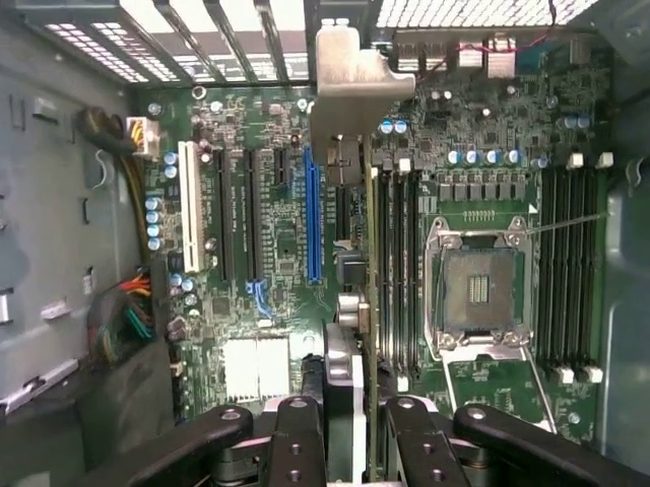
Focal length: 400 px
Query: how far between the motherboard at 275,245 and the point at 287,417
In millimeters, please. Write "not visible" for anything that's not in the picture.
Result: Just about 188 mm.
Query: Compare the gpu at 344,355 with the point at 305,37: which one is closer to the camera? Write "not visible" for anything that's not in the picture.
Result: The gpu at 344,355, it seems.
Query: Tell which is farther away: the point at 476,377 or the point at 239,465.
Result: The point at 476,377, by depth.
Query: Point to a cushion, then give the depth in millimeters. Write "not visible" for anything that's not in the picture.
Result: not visible
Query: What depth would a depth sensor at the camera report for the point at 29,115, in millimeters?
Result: I'd say 178 mm.
